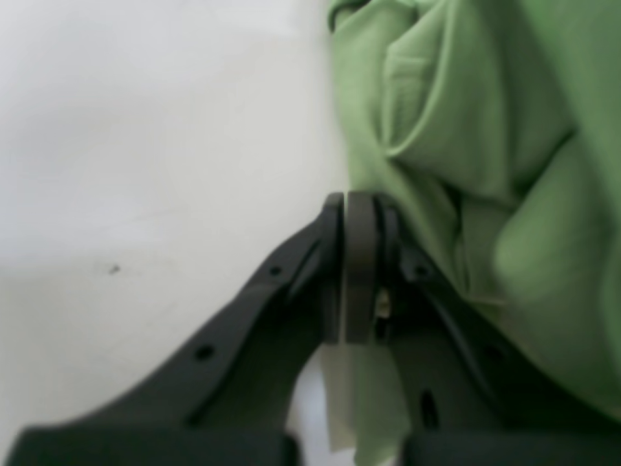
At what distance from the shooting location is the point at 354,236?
0.092 meters

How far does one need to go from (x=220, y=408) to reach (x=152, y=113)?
8.0 cm

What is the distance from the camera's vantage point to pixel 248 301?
0.076 meters

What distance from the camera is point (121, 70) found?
3.96 inches

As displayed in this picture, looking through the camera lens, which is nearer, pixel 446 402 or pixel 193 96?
pixel 446 402

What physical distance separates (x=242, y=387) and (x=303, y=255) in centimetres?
3.6

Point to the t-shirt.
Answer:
(516, 162)

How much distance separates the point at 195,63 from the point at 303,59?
0.110 ft

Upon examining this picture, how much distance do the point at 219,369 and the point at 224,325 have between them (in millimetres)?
11

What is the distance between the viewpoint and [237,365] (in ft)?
0.202

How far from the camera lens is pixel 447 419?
6.5cm

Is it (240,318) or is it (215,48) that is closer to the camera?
(240,318)

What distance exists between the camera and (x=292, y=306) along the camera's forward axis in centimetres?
8.1

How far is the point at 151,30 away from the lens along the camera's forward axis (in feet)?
0.341

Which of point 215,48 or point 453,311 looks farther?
point 215,48

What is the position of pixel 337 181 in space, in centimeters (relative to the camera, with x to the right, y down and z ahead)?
(0.9, -1.7, 11.5)

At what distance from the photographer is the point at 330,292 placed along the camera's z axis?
0.095 m

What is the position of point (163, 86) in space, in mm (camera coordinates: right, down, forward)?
(-40, -41, 104)
